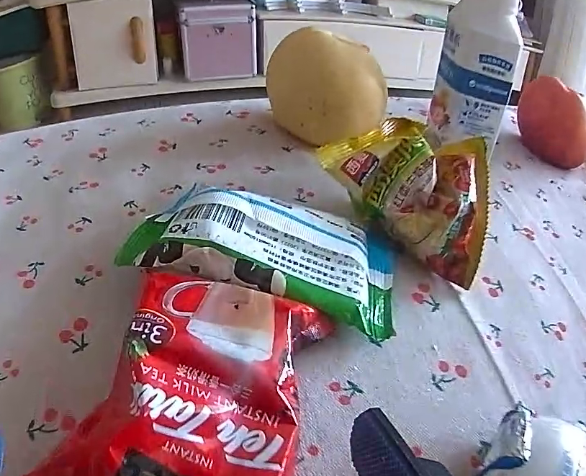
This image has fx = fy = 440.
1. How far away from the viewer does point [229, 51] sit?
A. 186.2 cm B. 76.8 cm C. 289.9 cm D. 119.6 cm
D
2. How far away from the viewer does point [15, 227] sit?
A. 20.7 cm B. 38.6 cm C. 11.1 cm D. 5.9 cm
A
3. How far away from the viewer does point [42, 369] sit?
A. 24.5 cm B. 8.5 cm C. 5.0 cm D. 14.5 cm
D
